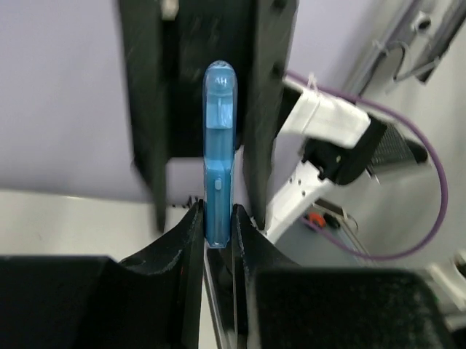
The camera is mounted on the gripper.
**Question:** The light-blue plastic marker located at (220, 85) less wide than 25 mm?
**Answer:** Yep.

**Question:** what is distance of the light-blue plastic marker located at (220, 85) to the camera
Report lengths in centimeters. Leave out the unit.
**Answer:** 10.1

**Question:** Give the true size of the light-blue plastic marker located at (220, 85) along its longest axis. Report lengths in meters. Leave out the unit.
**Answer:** 0.080

